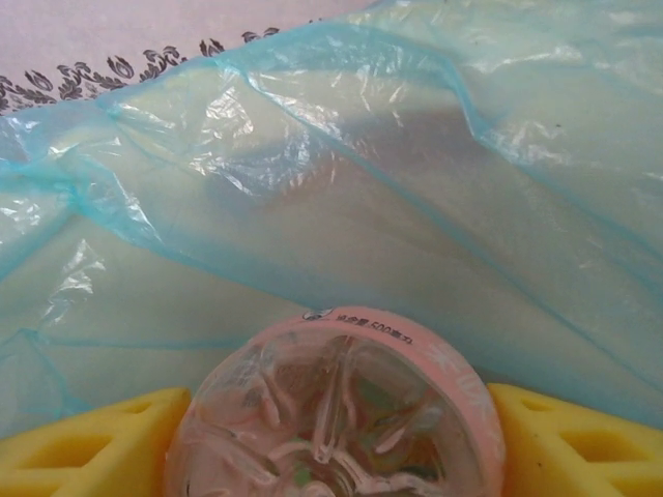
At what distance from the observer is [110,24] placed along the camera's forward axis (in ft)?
0.686

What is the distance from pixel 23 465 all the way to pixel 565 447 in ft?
0.275

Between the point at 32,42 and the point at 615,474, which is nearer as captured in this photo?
the point at 615,474

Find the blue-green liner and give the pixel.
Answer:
[311,207]

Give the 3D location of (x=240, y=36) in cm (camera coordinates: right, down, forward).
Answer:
(-4.7, -11.1, 20.8)

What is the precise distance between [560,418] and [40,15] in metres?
0.280

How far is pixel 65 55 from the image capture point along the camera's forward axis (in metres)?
0.229

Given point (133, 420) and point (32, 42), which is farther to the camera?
point (32, 42)

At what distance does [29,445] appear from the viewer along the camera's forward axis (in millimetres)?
66

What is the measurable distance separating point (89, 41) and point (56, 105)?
0.061 metres

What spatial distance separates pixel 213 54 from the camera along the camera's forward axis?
0.720 feet

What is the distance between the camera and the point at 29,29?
0.217m

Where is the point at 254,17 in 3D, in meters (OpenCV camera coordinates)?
(-0.038, -0.116, 0.199)

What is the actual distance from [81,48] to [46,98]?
0.198 ft

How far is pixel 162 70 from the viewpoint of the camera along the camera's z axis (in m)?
0.233

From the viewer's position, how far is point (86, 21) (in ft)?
0.686

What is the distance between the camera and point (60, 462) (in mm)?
70
